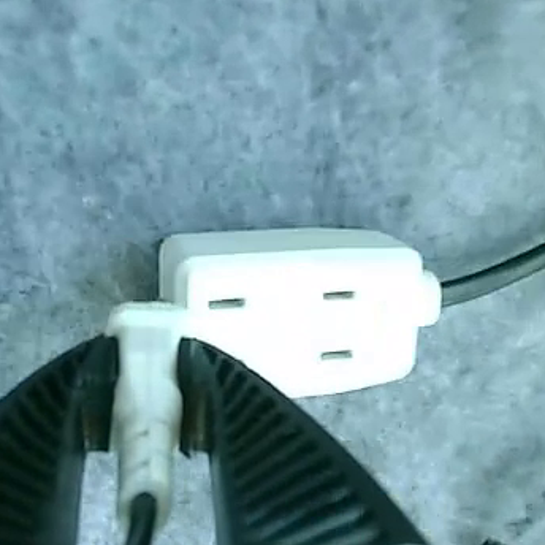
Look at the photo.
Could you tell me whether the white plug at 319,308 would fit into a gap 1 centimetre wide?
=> no
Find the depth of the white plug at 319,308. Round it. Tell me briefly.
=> Looks like 14 centimetres.
